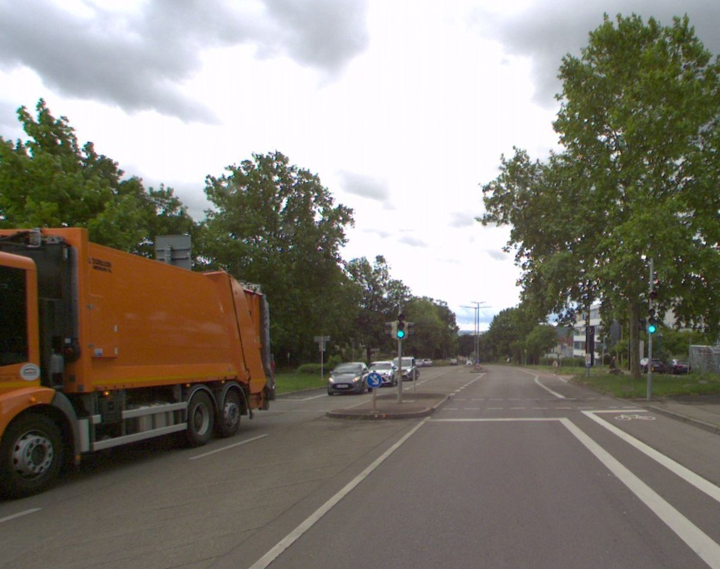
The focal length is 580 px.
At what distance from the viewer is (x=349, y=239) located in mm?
47999

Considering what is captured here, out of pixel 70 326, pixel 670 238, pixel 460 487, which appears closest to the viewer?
pixel 460 487

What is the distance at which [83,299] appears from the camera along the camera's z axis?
8.78 metres

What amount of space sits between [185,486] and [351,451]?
9.65 ft

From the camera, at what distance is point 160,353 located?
34.6 ft

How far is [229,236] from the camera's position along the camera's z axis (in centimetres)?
4079

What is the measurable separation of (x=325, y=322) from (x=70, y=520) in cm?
3777

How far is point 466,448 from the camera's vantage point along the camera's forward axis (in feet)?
31.0

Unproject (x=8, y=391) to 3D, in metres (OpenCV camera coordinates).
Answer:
(-3.84, 1.25, 7.54)

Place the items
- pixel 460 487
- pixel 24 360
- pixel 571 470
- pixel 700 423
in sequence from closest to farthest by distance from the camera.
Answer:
1. pixel 460 487
2. pixel 571 470
3. pixel 24 360
4. pixel 700 423

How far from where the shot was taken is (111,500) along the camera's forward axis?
23.3 feet

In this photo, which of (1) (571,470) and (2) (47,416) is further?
(2) (47,416)

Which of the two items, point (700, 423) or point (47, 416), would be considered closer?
point (47, 416)

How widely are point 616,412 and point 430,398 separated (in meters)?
8.27

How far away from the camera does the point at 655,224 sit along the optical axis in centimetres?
1930

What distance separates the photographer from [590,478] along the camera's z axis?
6.58m

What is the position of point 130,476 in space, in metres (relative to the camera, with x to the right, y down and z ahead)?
(-2.99, 2.59, 8.51)

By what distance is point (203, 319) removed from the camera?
472 inches

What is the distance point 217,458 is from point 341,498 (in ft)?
12.6

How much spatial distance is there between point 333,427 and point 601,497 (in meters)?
8.48

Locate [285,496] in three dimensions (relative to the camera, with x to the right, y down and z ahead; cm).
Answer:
(-80, 240, 681)

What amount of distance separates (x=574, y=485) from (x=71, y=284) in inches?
278

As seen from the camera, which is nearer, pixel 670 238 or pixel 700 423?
pixel 700 423
